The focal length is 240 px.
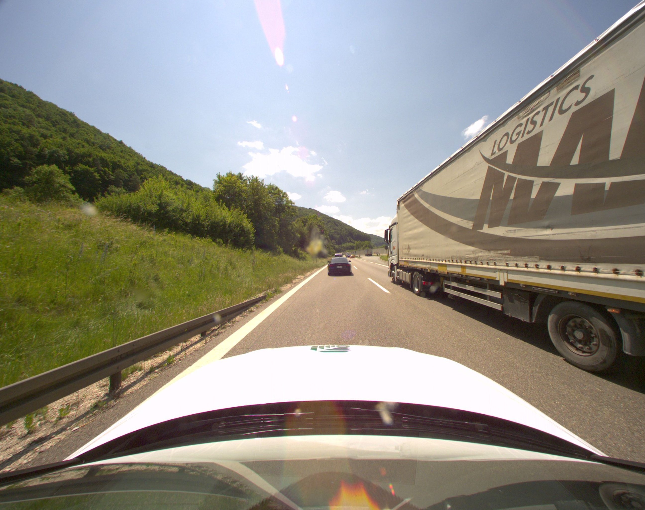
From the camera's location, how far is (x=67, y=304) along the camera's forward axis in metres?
5.77

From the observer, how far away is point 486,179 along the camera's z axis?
4.84m

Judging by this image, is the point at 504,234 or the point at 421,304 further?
the point at 421,304

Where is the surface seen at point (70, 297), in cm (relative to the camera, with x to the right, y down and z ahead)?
(-631, 107, 593)

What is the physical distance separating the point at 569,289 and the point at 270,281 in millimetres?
13269

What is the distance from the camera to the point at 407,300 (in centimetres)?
812

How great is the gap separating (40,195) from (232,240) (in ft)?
173

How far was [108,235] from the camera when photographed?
34.4ft

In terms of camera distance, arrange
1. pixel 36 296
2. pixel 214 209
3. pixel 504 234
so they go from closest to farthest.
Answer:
pixel 504 234 → pixel 36 296 → pixel 214 209

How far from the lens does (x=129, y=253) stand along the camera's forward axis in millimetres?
10413

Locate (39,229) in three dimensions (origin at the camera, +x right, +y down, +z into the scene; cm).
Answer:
(-966, -80, 812)

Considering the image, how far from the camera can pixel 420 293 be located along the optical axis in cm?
852

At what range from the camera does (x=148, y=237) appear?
12509mm

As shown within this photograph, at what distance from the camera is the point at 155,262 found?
32.5 feet

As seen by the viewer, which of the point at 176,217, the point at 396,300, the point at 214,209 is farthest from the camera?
the point at 214,209

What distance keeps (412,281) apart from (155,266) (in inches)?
408

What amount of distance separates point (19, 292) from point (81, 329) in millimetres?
1691

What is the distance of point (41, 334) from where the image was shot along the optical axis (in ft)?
14.4

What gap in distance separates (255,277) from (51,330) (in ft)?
38.8

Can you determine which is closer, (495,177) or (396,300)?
(495,177)

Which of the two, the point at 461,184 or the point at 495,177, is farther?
the point at 461,184

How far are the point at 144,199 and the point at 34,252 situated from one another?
17.1m

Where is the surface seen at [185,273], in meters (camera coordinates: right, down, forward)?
(-6.57, 0.89, 11.16)
